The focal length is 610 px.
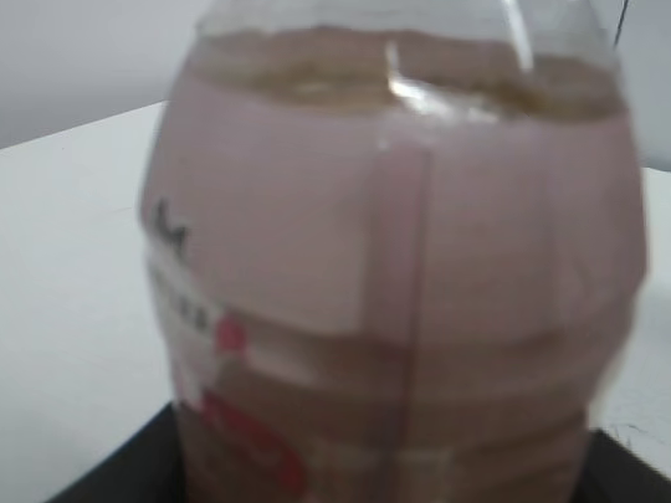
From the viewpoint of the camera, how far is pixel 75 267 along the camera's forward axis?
33.2cm

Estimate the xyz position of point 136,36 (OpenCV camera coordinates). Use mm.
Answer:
(-184, -199, 566)

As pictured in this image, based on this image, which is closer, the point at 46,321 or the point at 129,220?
the point at 46,321

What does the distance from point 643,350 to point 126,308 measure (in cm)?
24.7

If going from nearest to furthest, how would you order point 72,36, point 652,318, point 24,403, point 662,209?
point 24,403 → point 652,318 → point 662,209 → point 72,36

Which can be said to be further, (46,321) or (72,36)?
(72,36)

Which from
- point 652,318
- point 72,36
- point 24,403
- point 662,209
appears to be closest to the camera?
point 24,403

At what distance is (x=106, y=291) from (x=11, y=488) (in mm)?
118

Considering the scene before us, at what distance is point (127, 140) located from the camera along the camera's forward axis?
48.3 centimetres

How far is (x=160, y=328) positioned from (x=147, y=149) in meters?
0.207

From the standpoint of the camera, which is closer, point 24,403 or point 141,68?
point 24,403

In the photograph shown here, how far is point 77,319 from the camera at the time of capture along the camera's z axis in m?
0.294

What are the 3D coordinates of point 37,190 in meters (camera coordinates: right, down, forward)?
(-0.193, -0.040, 0.403)

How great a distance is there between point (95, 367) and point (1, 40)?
345 millimetres

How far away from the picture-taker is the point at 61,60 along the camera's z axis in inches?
20.72

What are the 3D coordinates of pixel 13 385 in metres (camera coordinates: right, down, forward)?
(-0.130, 0.054, 0.255)

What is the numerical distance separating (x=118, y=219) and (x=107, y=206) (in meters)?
0.019

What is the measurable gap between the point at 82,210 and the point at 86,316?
0.112 metres

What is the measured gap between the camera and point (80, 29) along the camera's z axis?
1.725ft

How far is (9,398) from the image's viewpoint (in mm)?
250

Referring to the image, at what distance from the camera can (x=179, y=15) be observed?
0.587m

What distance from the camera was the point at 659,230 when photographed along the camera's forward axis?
0.389 m

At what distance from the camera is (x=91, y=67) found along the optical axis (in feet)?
1.797
